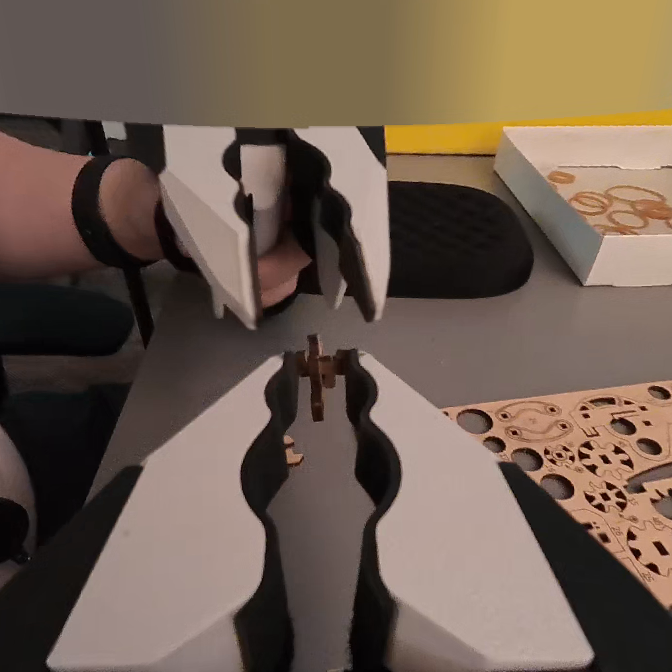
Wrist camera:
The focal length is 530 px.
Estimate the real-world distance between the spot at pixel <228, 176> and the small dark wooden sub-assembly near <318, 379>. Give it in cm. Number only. 7.4
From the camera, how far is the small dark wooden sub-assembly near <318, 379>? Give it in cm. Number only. 14.7
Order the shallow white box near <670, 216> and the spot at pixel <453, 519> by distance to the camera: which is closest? spot at pixel <453, 519>
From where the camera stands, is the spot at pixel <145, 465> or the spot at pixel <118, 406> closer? spot at pixel <145, 465>
